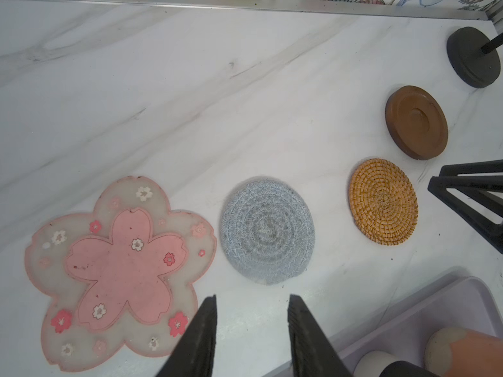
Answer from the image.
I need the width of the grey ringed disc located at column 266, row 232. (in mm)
The grey ringed disc located at column 266, row 232: about 107 mm.
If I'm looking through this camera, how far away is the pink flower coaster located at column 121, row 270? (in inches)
It's about 7.7 in away.
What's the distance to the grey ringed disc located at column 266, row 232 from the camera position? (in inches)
9.2 in or so.
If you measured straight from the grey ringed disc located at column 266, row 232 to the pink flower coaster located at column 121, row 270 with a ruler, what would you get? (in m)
0.140 m or so.
